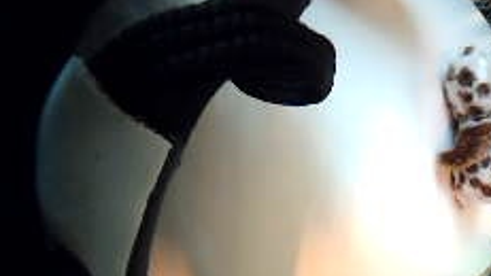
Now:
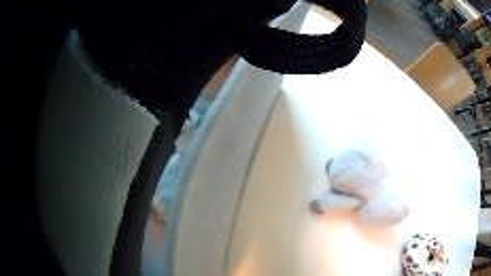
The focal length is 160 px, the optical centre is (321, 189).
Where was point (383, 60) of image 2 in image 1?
out of view
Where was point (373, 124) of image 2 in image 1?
out of view
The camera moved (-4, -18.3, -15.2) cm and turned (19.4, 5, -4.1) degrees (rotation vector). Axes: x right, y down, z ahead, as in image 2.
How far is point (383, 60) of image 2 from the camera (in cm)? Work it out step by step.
Same point in image 1: out of view, so can't triangulate
Estimated depth ~ 34.4 cm
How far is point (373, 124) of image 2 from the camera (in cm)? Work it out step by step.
Same point in image 1: out of view, so can't triangulate
Estimated depth ~ 30.0 cm
